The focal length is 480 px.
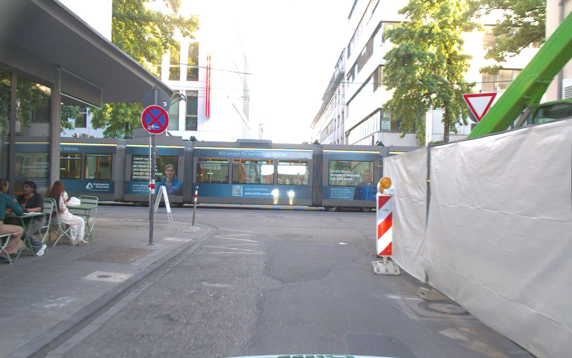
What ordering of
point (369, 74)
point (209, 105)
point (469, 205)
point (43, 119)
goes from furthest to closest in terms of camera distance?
point (369, 74), point (209, 105), point (43, 119), point (469, 205)

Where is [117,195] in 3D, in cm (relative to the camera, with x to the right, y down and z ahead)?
(-876, 95, 2433)

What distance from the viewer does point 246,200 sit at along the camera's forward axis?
80.1ft

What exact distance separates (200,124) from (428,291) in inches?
1194

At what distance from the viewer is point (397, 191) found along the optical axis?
847cm

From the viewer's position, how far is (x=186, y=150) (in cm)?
2454

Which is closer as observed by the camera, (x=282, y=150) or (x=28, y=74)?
(x=28, y=74)

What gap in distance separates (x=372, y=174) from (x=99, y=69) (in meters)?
16.9

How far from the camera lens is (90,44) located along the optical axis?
320 inches

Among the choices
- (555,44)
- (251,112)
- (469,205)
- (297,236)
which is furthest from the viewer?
(251,112)

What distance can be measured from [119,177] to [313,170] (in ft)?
32.2

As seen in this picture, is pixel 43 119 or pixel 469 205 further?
pixel 43 119

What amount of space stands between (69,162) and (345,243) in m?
17.7

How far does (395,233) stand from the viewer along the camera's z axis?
27.9ft

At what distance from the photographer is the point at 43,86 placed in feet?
30.4

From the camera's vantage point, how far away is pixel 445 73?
32382mm

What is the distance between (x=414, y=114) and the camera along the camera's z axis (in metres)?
30.5

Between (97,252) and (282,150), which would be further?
(282,150)

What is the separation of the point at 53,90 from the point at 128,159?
1506cm

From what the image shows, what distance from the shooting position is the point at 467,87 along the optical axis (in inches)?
1194

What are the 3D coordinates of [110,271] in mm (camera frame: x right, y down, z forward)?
(-2847, 1439, 7600)

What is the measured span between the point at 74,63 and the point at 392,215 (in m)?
6.67

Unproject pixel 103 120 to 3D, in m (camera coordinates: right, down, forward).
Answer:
(-11.40, -3.23, 29.23)
